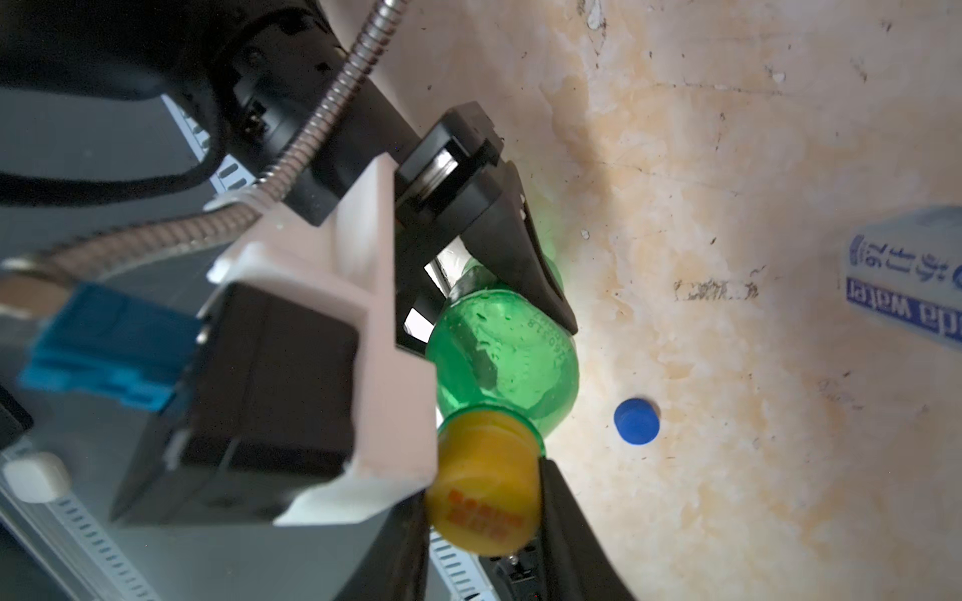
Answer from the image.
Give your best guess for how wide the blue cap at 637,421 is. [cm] around 3.5 cm
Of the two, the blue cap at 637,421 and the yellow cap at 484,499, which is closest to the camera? the yellow cap
